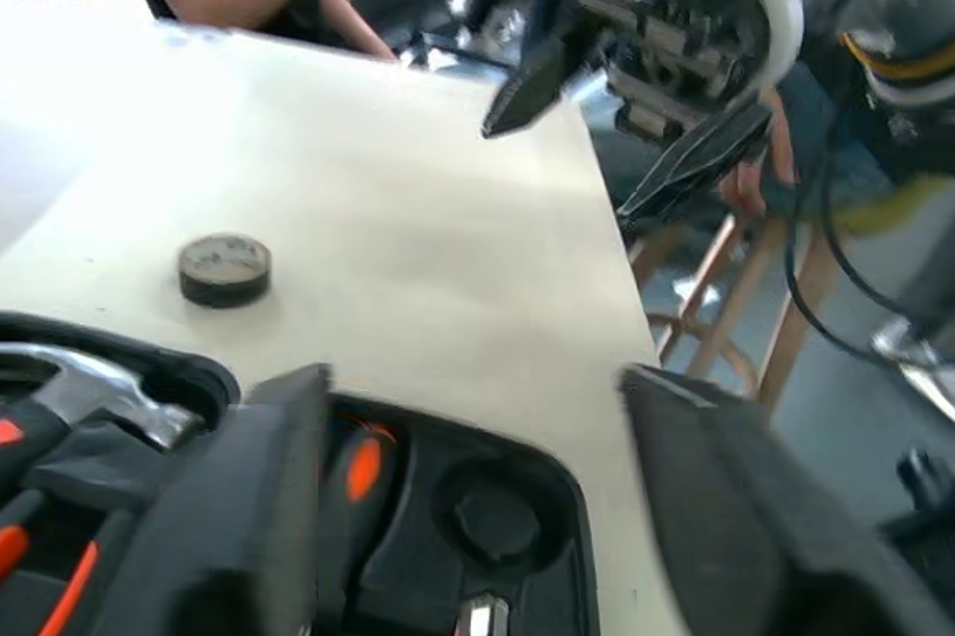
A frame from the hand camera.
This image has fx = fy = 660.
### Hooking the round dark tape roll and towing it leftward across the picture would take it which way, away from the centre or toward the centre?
Away from the centre.

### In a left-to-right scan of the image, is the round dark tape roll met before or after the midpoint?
Before.

